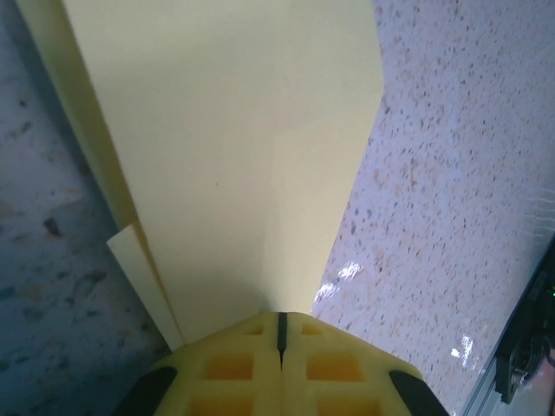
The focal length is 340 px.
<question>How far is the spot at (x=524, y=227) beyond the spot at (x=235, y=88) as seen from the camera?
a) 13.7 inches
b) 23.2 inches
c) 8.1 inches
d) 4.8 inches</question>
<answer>c</answer>
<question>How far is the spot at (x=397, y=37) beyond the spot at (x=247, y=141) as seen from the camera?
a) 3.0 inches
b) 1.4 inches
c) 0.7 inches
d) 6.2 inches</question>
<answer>b</answer>
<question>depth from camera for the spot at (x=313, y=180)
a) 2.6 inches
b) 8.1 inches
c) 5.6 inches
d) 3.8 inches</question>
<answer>d</answer>
